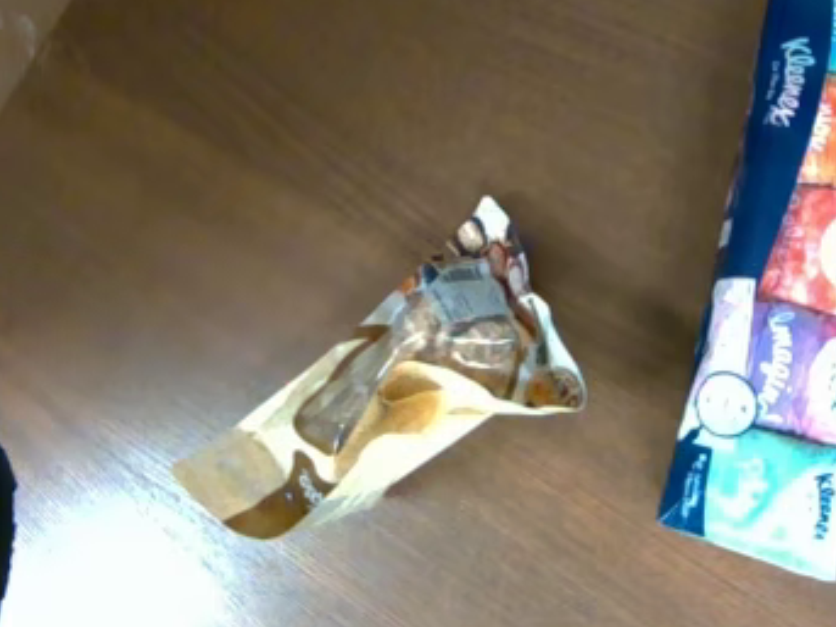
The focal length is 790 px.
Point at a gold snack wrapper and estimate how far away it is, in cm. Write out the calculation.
Position in the image: (456, 357)
Edge pixels: (260, 538), (536, 298)
Apparent size = sqrt((536 - 260)^2 + (538 - 298)^2) = 366 px
Real size ≈ 17.6 cm
Depth = focal length * real size / apparent size = 790 * 17.6 / 366 = 38.0 cm
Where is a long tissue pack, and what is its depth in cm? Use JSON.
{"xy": [754, 498], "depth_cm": 32.4}
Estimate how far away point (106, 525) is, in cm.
47.1
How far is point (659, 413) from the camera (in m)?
0.399
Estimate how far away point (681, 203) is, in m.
0.422
